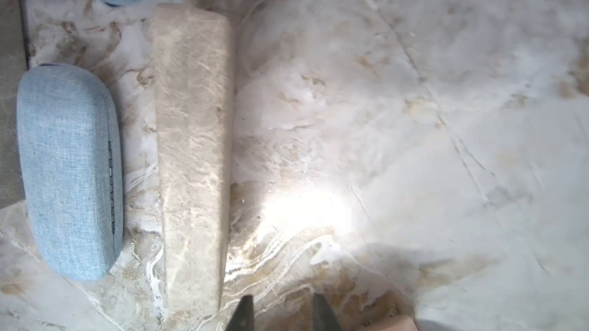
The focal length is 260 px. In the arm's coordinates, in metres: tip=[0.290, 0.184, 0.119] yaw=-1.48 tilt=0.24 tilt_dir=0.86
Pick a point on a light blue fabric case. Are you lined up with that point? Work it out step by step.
Light blue fabric case: pixel (66, 110)
Spot straight below the gripper: (309, 193)
Gap right in the image ≈ -0.150 m
Gap up in the image ≈ 0.058 m
Image right, in the arm's axes = (cos(yaw), sin(yaw)) = (cos(-1.48), sin(-1.48)) = (0.091, -0.996)
Image up, in the arm's axes = (-sin(yaw), cos(yaw)) = (0.996, 0.091)
Move = gap right · image right + gap up · image up = -0.150 · (0.091, -0.996) + 0.058 · (0.996, 0.091) = (0.044, 0.155) m
New position = tip + move = (0.290, 0.184) + (0.044, 0.155) = (0.334, 0.339) m
Length of the move = √(0.044² + 0.155²) = 0.161 m
Lined up (within 0.02 m)? 0.161 ≥ 0.02, so no
